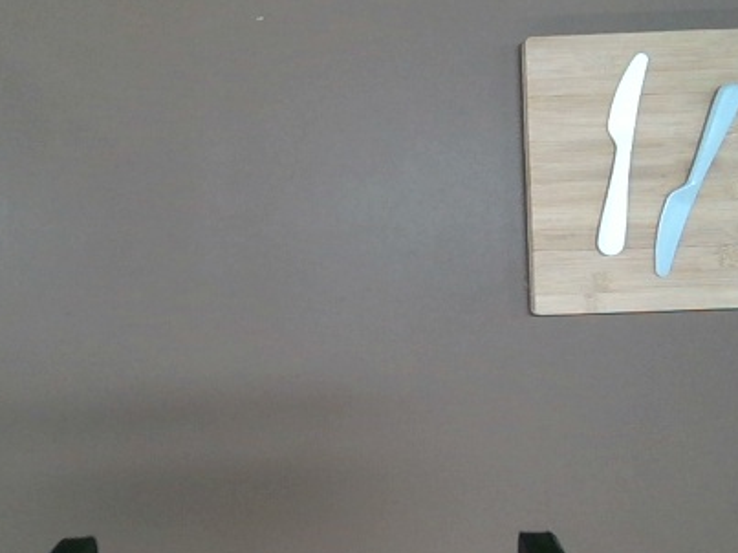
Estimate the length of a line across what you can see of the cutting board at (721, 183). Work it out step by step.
Actual size ~ 23.7 cm
Opposite edges: (716, 29), (726, 305)
Size in pixels = sqrt((726 - 716)**2 + (305 - 29)**2) = 276 px
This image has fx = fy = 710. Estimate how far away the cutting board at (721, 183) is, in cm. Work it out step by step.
Depth = focal length * actual size / size in pixels = 710 * 23.7 / 276 = 61.0 cm
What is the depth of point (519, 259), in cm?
62.1
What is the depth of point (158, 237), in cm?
62.7
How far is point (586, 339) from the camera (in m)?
0.62
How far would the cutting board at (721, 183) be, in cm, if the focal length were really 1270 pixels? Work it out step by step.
Depth = focal length * actual size / size in pixels = 1270 * 23.7 / 276 = 109.1 cm
